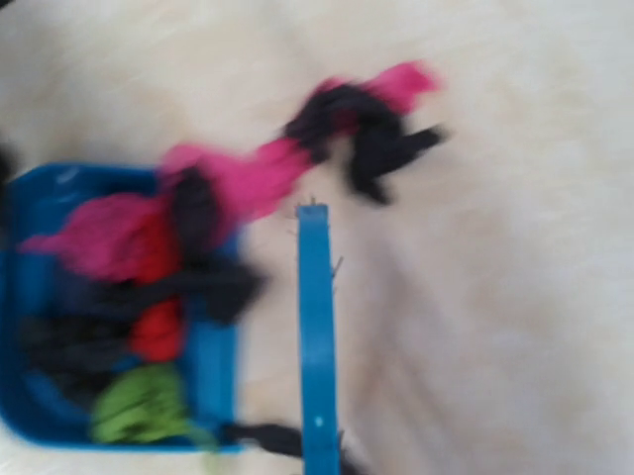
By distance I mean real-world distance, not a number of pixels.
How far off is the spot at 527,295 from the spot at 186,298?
7.5 inches

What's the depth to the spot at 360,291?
9.9 inches

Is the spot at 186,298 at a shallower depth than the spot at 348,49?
Yes

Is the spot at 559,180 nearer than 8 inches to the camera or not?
No

